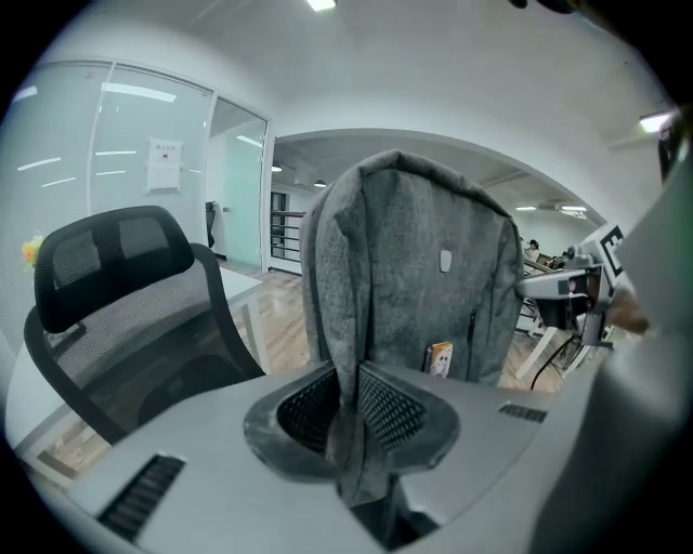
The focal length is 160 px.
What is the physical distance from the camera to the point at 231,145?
189.0 cm

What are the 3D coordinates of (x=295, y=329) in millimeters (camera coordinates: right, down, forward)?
(-482, 455, 1456)

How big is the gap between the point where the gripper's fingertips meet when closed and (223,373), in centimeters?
47.2

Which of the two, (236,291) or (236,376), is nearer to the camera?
(236,376)

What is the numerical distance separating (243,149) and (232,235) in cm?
144.6

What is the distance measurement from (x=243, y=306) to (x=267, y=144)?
2540mm

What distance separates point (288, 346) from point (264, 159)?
2.483 metres

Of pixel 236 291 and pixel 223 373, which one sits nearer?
pixel 223 373

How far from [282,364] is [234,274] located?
0.792 metres

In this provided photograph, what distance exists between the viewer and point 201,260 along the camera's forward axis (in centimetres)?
36.5

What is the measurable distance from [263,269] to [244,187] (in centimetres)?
137.7

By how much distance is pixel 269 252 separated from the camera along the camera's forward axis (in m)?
2.556

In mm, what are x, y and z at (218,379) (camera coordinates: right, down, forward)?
(-348, 267, 335)

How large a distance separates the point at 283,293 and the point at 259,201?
1.437m

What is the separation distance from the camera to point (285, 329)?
143.4cm

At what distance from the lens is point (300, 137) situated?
1.928 meters

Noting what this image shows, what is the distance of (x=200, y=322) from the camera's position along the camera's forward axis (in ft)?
1.107

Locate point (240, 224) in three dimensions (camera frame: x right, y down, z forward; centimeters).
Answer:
(-176.0, -94.0, 236.9)

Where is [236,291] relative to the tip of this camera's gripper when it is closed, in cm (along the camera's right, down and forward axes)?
(-39.8, -1.5, 40.5)

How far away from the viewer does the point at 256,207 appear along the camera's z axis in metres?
2.176

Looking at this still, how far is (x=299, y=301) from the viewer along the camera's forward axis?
74.91 inches

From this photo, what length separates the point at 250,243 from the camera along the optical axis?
2440 millimetres
